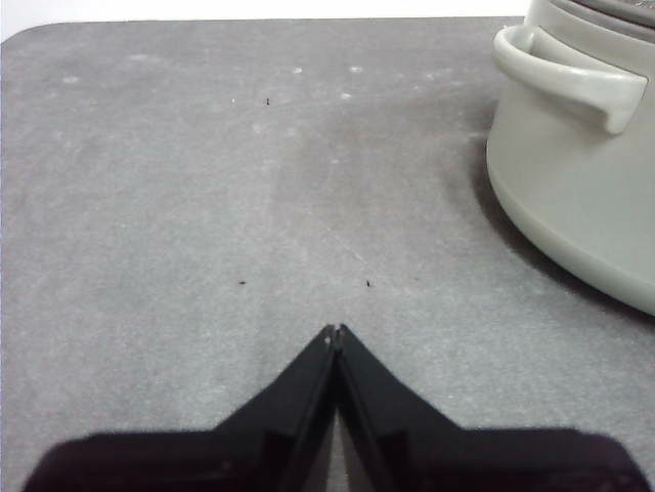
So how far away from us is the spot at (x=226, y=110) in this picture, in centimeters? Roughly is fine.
Close to 44 cm.
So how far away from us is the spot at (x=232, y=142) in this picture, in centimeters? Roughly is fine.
Close to 39 cm.
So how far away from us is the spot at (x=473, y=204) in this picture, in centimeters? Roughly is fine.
Close to 33 cm.
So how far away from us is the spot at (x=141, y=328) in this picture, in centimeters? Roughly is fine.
Close to 24 cm.
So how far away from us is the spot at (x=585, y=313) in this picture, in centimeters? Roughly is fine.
Close to 25 cm.
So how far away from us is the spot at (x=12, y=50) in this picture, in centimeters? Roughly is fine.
Close to 56 cm.
